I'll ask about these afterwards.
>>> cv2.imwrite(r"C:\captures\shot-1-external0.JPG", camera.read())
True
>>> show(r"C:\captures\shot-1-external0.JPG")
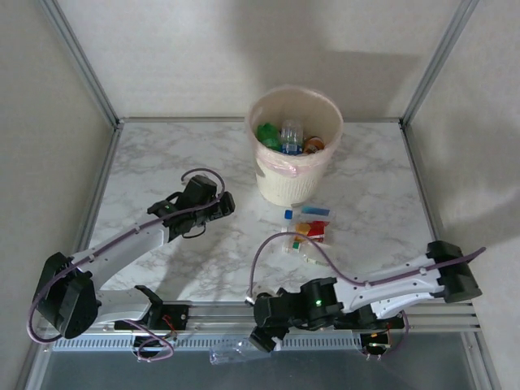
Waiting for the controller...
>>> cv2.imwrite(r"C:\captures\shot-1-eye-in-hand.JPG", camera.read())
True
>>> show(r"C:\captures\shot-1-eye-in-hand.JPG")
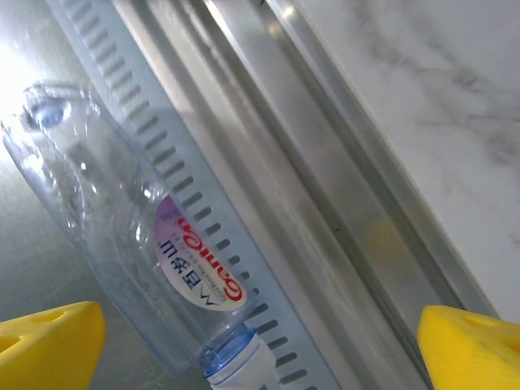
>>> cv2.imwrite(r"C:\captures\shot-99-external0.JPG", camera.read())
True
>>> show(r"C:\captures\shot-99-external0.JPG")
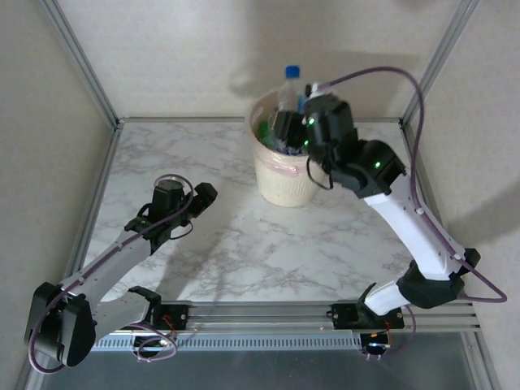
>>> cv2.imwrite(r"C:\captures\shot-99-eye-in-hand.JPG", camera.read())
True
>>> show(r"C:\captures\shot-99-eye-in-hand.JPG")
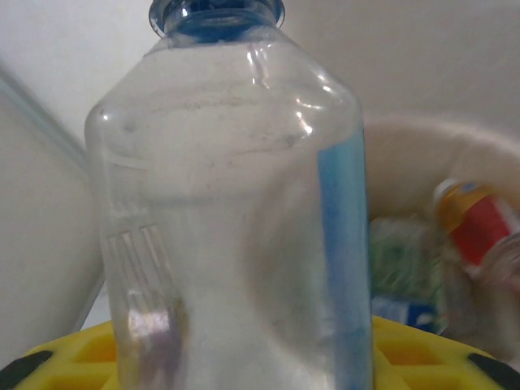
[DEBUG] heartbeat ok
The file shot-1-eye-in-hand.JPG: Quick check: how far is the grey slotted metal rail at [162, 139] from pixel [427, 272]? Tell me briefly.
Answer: The real-world distance between the grey slotted metal rail at [162, 139] and pixel [427, 272] is approximately 168mm.
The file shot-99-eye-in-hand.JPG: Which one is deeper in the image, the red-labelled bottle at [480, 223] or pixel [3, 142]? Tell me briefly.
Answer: For pixel [3, 142] versus the red-labelled bottle at [480, 223], the deeper object is pixel [3, 142].
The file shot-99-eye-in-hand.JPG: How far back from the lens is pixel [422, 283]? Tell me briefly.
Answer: From where the picture was taken, pixel [422, 283] is about 289mm away.
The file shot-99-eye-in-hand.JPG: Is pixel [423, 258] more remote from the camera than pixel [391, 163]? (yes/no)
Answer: no
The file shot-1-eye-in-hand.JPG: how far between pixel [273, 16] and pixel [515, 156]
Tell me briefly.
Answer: As the crow flies, pixel [273, 16] to pixel [515, 156] is 143mm.
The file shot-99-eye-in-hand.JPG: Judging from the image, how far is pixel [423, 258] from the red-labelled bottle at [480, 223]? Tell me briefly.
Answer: The 3D distance between pixel [423, 258] and the red-labelled bottle at [480, 223] comes to 62mm.
